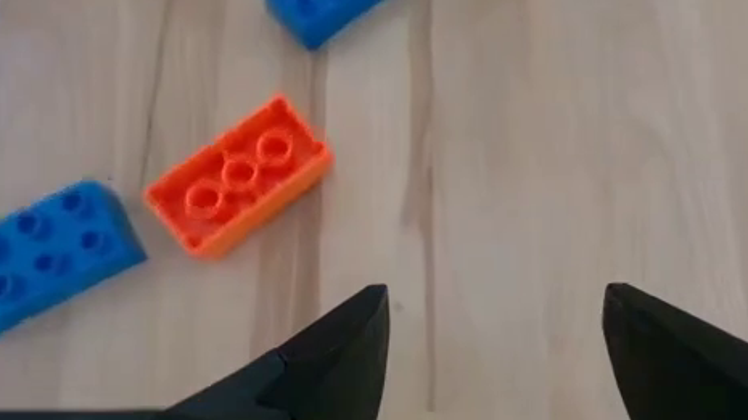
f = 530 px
If the gripper moved sideways into the blue block at column 61, row 245, which side of the gripper, left or right, would trail behind the contact, as the camera sees it?
Answer:
right
Which way should I push the blue block at column 61, row 245 to get it closer to the orange block at column 222, row 193: right or left, from the camera's view?
Answer:
right
